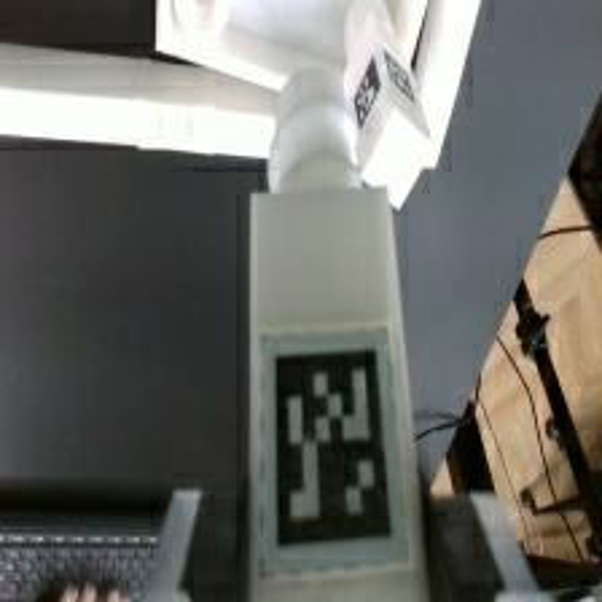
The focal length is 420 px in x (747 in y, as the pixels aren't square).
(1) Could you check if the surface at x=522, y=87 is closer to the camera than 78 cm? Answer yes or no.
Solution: Yes
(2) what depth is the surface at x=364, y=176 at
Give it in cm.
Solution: About 24.3 cm
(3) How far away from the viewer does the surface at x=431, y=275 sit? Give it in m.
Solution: About 0.429 m
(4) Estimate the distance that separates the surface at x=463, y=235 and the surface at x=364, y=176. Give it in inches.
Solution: About 8.1 in
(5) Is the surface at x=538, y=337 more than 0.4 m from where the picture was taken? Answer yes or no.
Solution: Yes
